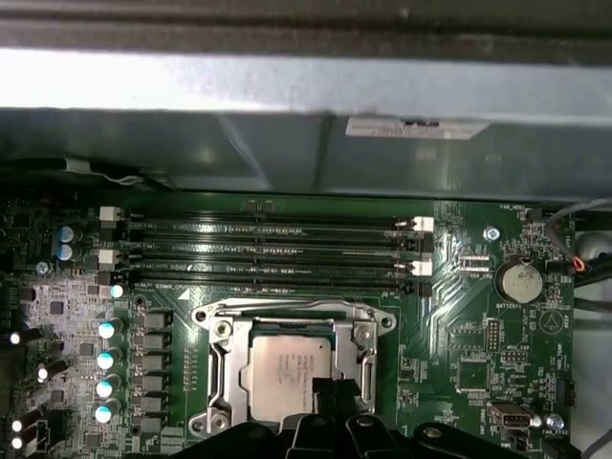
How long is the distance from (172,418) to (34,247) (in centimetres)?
11.3

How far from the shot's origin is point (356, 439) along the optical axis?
99 mm

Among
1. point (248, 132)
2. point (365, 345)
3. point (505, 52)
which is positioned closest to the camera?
point (505, 52)

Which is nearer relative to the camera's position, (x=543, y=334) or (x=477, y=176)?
(x=477, y=176)

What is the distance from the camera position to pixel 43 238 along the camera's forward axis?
193mm

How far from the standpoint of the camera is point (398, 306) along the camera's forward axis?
0.631ft

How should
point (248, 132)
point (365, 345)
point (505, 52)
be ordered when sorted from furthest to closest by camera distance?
point (365, 345)
point (248, 132)
point (505, 52)

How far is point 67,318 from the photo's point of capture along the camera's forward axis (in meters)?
0.193

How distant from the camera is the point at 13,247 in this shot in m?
0.193

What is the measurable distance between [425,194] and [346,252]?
4.8 centimetres

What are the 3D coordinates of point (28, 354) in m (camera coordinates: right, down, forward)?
(-0.143, 0.061, 0.192)

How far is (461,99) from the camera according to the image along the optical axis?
0.045m

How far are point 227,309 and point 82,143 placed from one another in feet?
0.324

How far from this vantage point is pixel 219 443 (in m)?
0.091

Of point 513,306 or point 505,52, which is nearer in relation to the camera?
point 505,52

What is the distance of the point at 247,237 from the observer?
19.1 cm

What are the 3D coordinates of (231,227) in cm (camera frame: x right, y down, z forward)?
(-3.8, -0.4, 19.1)

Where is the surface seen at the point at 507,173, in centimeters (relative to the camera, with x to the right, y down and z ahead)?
(7.0, -2.1, 13.1)

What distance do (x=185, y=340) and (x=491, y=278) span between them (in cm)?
16.0

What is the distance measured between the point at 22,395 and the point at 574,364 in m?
0.294

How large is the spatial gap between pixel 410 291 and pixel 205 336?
10.6 centimetres

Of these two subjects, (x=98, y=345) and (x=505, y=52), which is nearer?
(x=505, y=52)

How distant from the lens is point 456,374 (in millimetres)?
192
